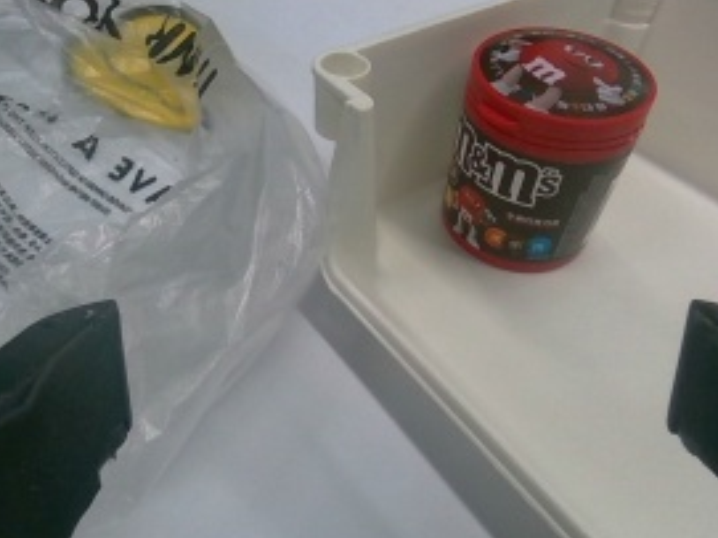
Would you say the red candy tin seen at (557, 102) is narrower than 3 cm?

No

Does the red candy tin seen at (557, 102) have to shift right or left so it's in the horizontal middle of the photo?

Left

